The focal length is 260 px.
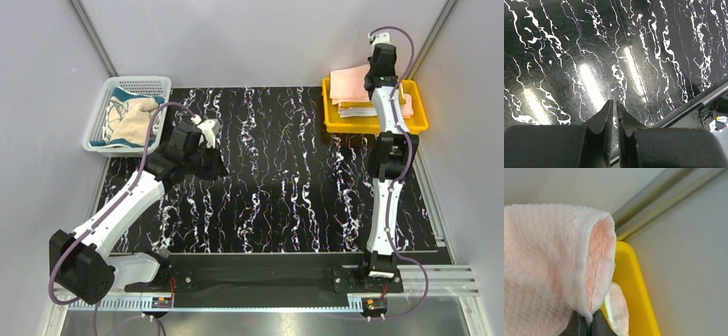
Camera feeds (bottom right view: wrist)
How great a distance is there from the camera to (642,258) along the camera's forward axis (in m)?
0.336

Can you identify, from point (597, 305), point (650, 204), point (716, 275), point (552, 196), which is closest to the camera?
point (597, 305)

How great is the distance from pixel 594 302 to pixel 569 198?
0.142 metres

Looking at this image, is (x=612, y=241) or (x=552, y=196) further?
(x=552, y=196)

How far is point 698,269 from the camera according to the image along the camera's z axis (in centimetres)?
27.6

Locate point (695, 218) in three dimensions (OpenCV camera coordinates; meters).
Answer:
(0.079, -0.032, 0.271)

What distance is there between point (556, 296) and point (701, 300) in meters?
0.188

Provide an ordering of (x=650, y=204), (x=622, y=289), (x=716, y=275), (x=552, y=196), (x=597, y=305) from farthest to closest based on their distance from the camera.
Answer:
1. (x=622, y=289)
2. (x=650, y=204)
3. (x=716, y=275)
4. (x=552, y=196)
5. (x=597, y=305)

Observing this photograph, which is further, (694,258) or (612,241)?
(694,258)

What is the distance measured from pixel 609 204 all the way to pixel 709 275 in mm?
128

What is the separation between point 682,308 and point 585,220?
0.684ft

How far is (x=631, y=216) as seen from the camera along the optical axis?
31.7 centimetres

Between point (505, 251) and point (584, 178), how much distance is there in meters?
0.103

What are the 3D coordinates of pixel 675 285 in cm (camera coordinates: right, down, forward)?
(6.8, 3.9, 30.1)

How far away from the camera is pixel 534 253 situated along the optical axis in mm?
138

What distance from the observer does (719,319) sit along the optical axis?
0.866 ft

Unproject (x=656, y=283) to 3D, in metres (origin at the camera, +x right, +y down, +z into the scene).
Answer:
(0.050, 0.039, 0.323)

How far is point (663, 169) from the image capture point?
0.253 meters

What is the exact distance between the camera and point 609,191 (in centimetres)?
25.6

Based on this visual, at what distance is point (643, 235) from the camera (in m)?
0.328

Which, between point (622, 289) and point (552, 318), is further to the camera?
point (622, 289)

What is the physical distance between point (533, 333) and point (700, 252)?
0.624 ft

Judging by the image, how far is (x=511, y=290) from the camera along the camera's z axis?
0.473ft
